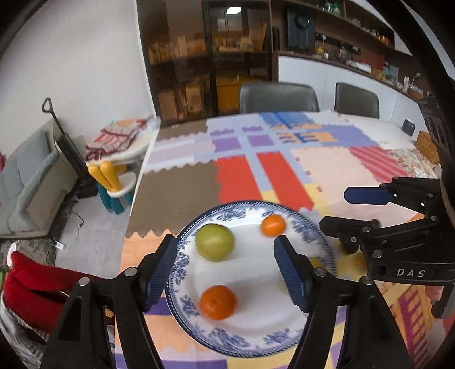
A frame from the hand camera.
20 mm wide hole, the green apple pass or not
Return a boolean. False
Who's closer to the camera, the orange at [218, 301] or the green apple? orange
